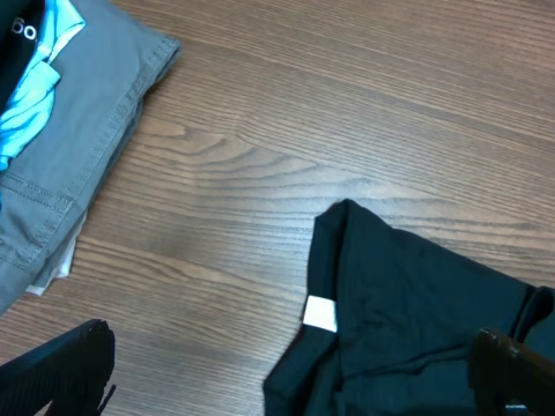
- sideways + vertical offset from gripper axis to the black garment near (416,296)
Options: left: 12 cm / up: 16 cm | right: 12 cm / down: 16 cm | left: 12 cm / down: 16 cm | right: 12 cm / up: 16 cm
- right: 12 cm / down: 16 cm
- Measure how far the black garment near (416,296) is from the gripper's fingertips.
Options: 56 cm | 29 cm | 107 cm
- 29 cm
